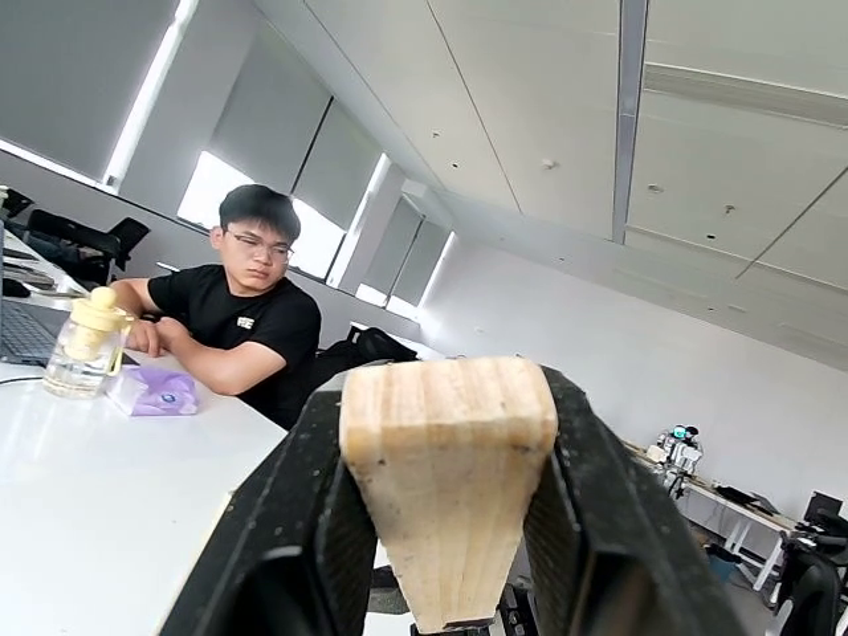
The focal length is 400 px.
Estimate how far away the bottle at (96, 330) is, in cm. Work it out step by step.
True size ≈ 18.5 cm
Opposite edges: (72, 395), (113, 288)
Size in the image = sqrt((113 - 72)^2 + (395 - 288)^2) = 115 px
Distance = focal length * true size / size in the image = 400 * 18.5 / 115 = 64.3 cm
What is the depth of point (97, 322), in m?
0.649
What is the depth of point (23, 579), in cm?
35.1
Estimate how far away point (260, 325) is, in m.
1.032
